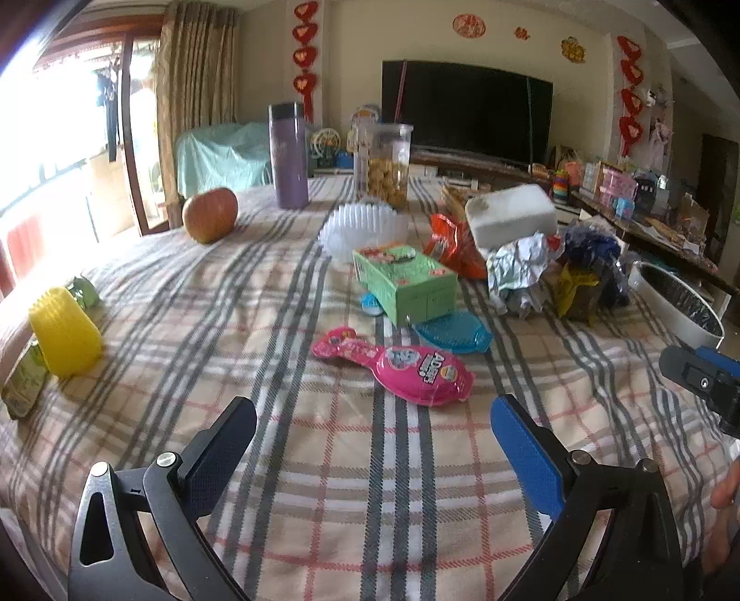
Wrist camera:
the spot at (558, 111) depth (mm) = 1313
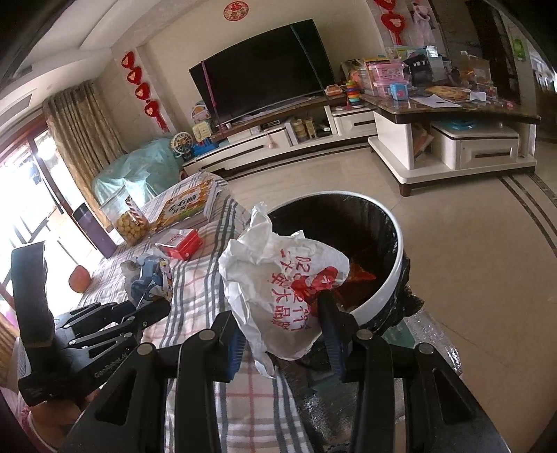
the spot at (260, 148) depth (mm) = 1690
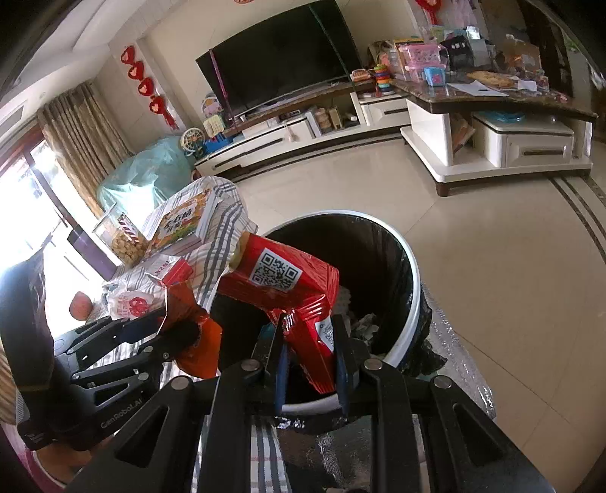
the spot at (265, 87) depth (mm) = 1392
